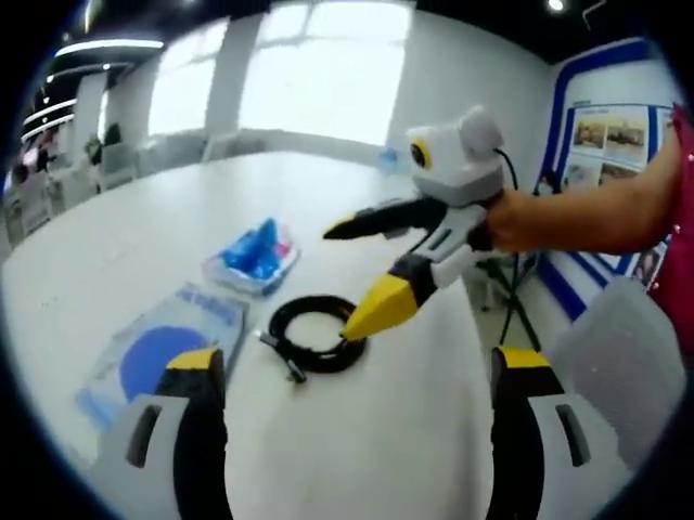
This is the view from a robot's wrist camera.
Which sits closer to the camera, the spot at pixel (347, 154) or the spot at pixel (193, 327), in this frame?
the spot at pixel (193, 327)
Camera-to-spot at pixel (382, 180) range (millimeters)? A rough figure will do.
1209mm
Distance from camera to the spot at pixel (200, 142) minus distance to the spot at pixel (333, 283): what is it (millimeters)? A rough figure will do.
1500mm
Where along the depth axis is the spot at pixel (182, 182), counting from the camera (millimeters)? A rough figure will do.
616mm
Taking depth into account, what's the distance between the spot at pixel (382, 180) and the spot at pixel (333, 283) (millimeters)? A rough figure will do.
1009mm
Is the spot at pixel (319, 199) nearer than 390mm to the camera or not? (Y/N)
N
If I drew a straight line from the spot at pixel (319, 199) to the spot at pixel (200, 142), how long would it be (millimeters)? A rough figure will do.
2216mm
In the actual world, the spot at pixel (182, 182) is how far from the spot at pixel (193, 327) (millimeters)? A rough figure will do.
710mm
